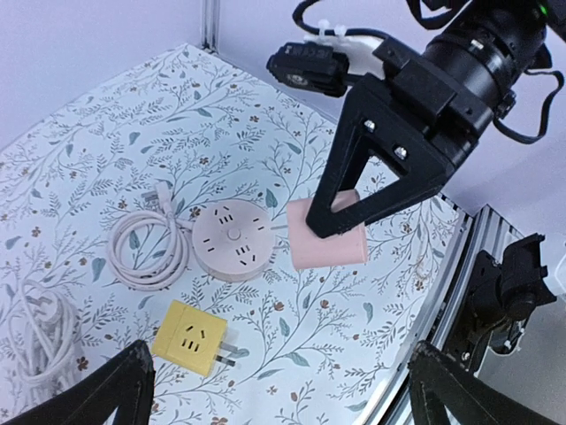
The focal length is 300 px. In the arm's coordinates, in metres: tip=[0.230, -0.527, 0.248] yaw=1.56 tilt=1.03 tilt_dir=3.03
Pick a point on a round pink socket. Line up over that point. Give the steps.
Round pink socket: pixel (233, 242)
Where the gripper would land: (244, 379)
Error right in the picture ~ -0.023 m
Error up in the picture ~ 0.154 m
Picture right, in the arm's axes = (cos(yaw), sin(yaw)) = (cos(1.56), sin(1.56)) = (0.011, 1.000)
Picture up, in the arm's axes = (-sin(yaw), cos(yaw)) = (-1.000, 0.011)
Move = error right * picture right + error up * picture up = -0.023 * (0.011, 1.000) + 0.154 * (-1.000, 0.011) = (-0.154, -0.021) m
Target = tip + move = (0.230, -0.527) + (-0.154, -0.021) = (0.076, -0.548) m
Distance to move = sqrt((-0.154)**2 + (-0.021)**2) = 0.155 m
Lined up before moving (within 0.02 m)? 0.155 >= 0.02, so no
